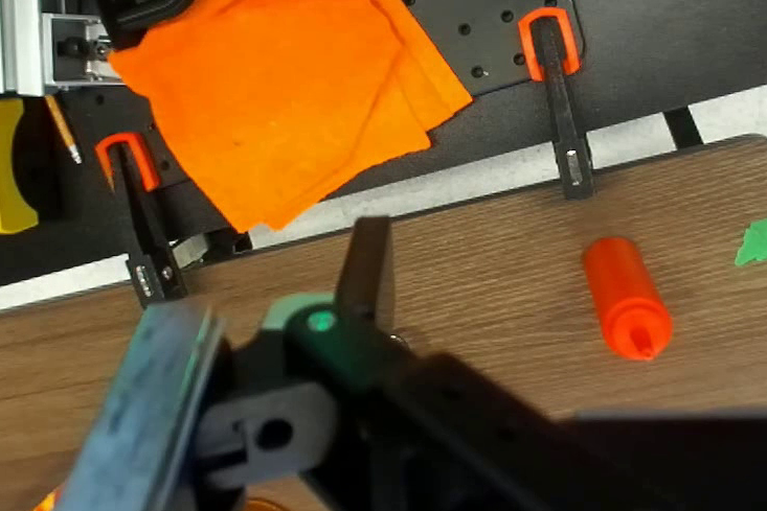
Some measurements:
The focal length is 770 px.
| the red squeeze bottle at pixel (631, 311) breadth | 3.4 cm |
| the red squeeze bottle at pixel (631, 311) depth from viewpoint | 38.1 cm |
